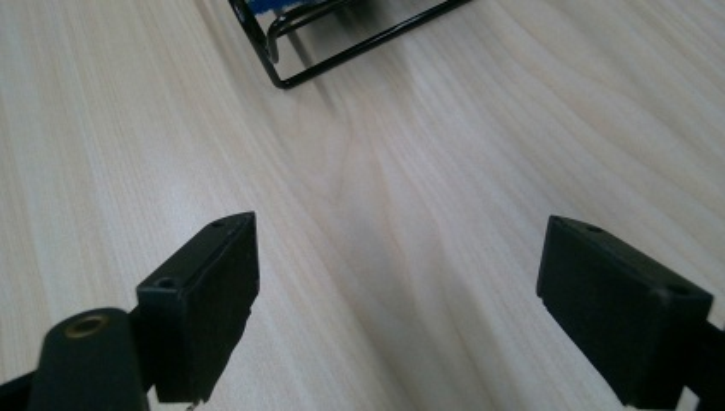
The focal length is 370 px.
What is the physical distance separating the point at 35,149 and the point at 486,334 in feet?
0.746

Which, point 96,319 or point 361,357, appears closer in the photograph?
point 96,319

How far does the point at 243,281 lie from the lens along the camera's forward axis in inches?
3.30

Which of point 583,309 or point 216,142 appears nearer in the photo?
point 583,309

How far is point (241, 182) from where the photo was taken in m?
0.167

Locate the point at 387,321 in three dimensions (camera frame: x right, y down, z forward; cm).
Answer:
(1.0, 4.5, 14.3)

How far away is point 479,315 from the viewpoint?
0.460 feet

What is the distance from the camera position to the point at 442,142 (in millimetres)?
163

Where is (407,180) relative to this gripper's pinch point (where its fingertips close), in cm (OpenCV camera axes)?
(1.1, -1.7, 4.7)

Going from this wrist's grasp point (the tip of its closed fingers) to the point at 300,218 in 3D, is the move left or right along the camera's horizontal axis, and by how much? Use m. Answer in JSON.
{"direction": "left", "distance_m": 0.035}

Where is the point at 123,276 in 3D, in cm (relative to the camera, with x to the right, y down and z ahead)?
(-10.3, 3.1, 15.9)

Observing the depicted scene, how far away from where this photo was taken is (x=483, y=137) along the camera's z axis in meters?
0.162

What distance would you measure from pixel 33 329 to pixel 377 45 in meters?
0.198

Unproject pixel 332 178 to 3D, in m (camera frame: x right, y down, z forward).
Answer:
(-0.013, -0.011, 0.163)

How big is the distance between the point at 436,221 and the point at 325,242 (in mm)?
47

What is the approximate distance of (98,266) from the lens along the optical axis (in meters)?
0.162

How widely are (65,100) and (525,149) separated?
22.9 cm

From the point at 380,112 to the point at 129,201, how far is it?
0.123 meters

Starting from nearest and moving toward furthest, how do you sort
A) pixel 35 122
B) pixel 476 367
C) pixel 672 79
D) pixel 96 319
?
1. pixel 96 319
2. pixel 476 367
3. pixel 672 79
4. pixel 35 122

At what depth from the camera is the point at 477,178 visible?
0.157 metres

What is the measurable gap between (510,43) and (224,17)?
5.79 inches

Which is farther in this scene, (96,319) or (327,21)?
(327,21)

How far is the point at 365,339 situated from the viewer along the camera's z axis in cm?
14.2

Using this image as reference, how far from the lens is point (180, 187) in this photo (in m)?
0.169

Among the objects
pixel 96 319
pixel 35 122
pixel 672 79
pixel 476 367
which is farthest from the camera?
pixel 35 122

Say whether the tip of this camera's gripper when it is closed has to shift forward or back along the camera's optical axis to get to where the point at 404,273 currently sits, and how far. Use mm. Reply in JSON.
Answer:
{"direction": "forward", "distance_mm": 35}

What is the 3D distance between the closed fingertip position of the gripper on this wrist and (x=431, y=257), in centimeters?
4.3
